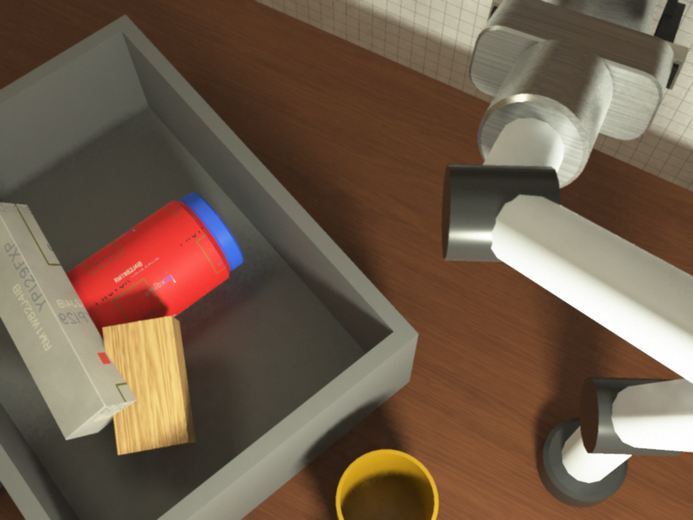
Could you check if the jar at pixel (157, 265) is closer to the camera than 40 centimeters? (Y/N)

N

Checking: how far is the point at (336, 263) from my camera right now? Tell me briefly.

69 centimeters, roughly.

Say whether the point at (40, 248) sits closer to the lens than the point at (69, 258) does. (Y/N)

Y

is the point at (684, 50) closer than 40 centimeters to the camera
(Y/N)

N

